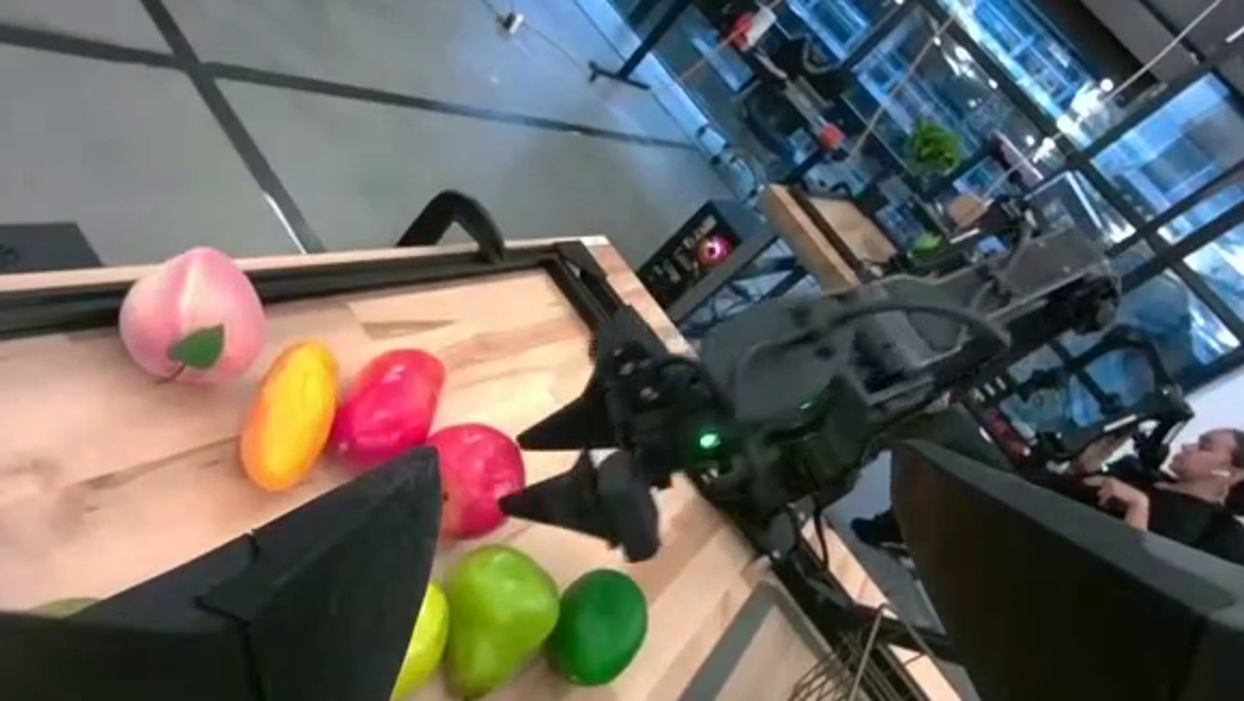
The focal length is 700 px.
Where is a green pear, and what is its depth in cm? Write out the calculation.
Position in the image: (499, 585)
Edges: (502, 547), (502, 682)
Apparent size = 682 - 547 = 135 px
Real size ≈ 8.1 cm
Depth = focal length × real size / apparent size = 700 × 8.1 / 135 = 42.0 cm
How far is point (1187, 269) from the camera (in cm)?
371.1
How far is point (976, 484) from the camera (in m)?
0.087
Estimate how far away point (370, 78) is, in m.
2.688
